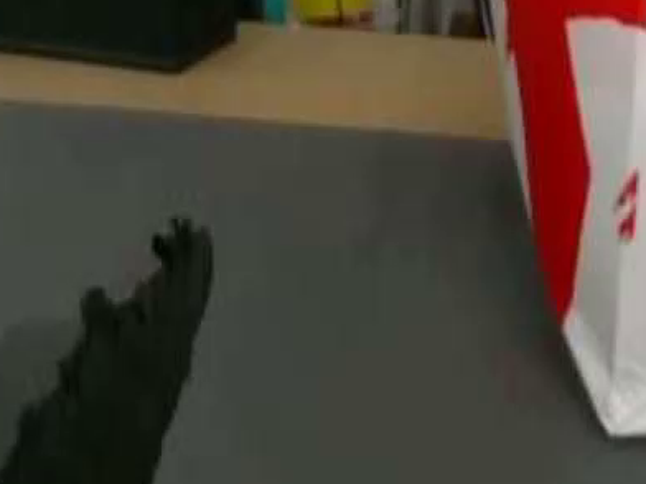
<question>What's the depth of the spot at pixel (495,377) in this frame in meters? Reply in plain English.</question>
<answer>About 0.391 m from the camera.</answer>
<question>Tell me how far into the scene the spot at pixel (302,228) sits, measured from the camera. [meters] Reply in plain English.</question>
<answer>I'd say 0.519 m.</answer>
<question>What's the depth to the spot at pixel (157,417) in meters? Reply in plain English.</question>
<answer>Around 0.110 m.</answer>
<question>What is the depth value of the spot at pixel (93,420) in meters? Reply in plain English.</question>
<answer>0.096 m, roughly.</answer>
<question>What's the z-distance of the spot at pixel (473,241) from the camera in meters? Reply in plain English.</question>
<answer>0.502 m or so.</answer>
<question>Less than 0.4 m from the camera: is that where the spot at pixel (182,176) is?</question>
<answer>No</answer>
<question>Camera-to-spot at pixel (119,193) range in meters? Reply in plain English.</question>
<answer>The depth is 0.556 m.</answer>
